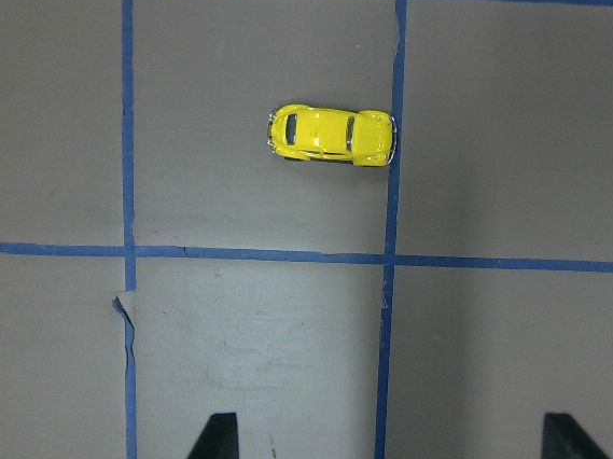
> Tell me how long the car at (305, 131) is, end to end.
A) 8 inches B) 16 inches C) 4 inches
C) 4 inches
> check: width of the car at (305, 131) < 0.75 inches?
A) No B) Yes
A) No
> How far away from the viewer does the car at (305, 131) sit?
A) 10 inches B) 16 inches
B) 16 inches
